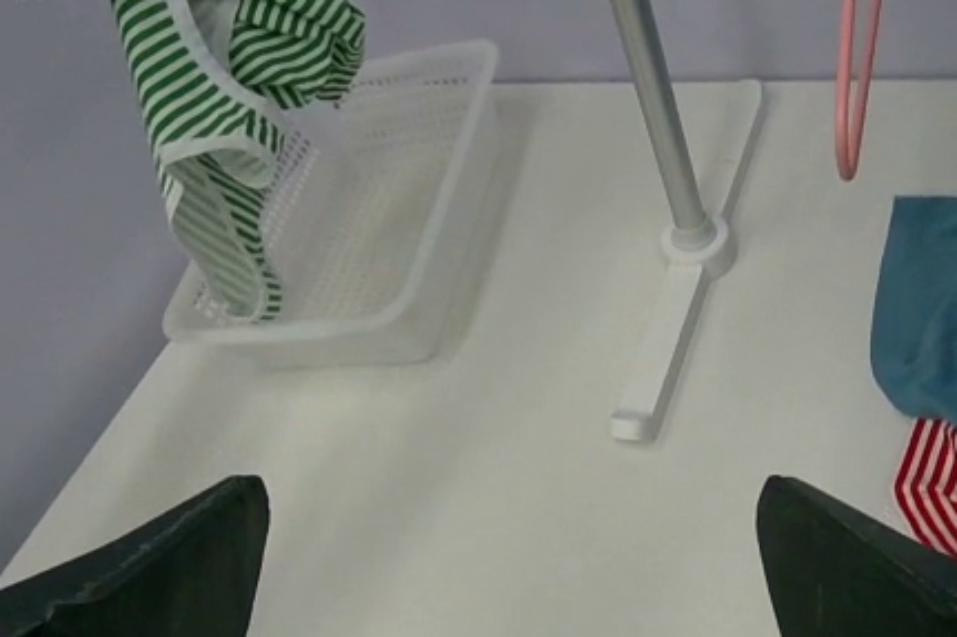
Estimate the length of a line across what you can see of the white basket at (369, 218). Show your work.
True span ≈ 34.9 cm
Edges: (283, 365), (447, 45)
Span in the image = √((447 − 283)² + (365 − 45)²) = 360 px
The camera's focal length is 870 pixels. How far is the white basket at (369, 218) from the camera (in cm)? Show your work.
Distance = focal length × true span / span in the image = 870 × 34.9 / 360 = 84.3 cm
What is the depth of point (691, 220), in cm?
66.9
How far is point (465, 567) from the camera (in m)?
0.631
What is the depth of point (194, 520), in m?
0.121
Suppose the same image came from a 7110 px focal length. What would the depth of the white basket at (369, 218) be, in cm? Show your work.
Distance = focal length × true span / span in the image = 7110 × 34.9 / 360 = 689.3 cm
